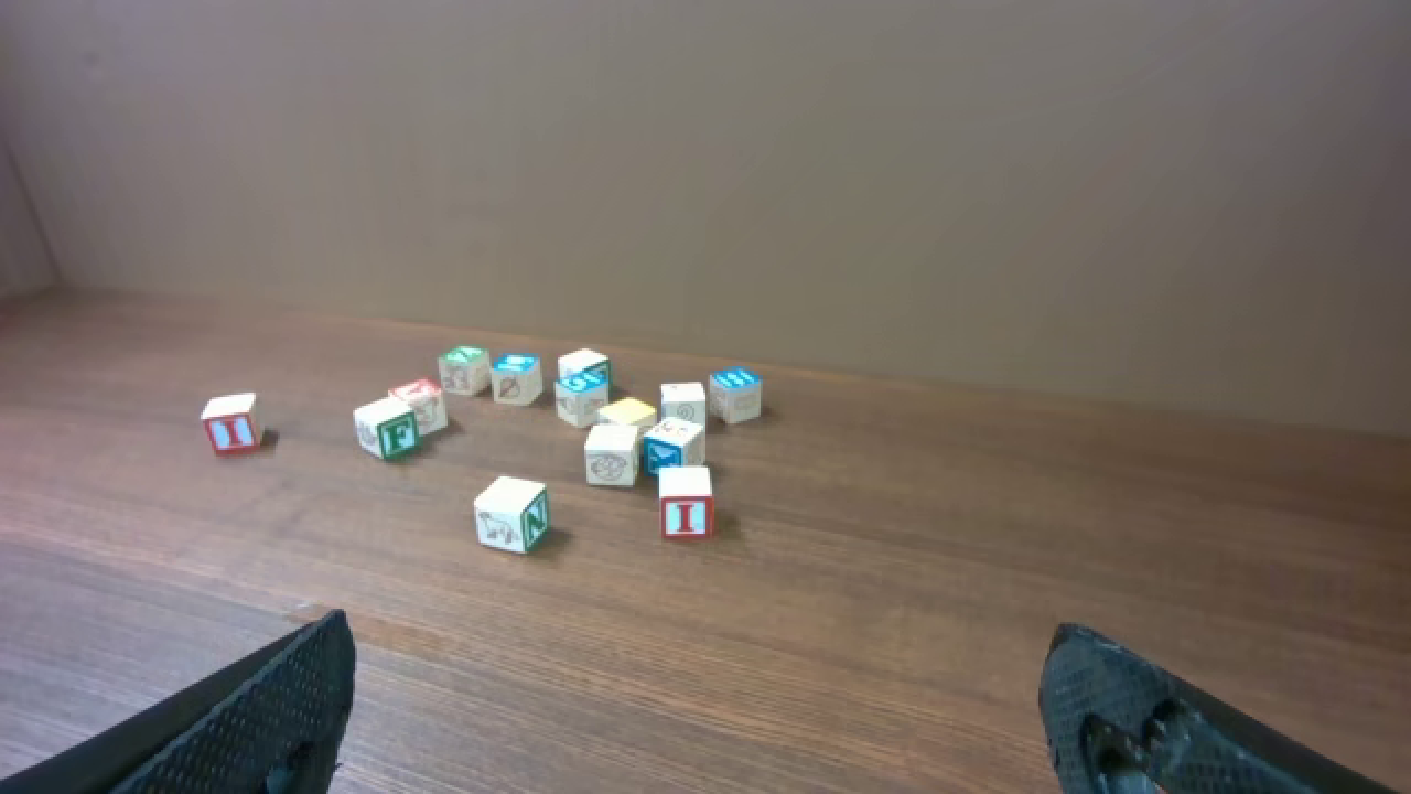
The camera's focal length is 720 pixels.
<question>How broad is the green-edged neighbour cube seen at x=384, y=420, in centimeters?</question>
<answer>3.9 cm.</answer>
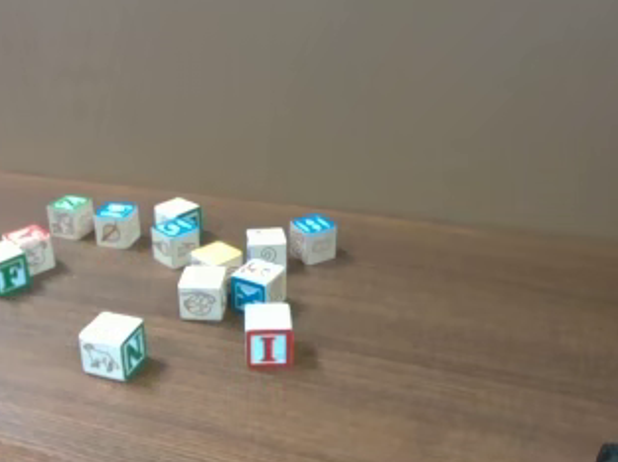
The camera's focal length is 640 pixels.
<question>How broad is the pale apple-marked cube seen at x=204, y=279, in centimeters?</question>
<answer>3.4 cm.</answer>
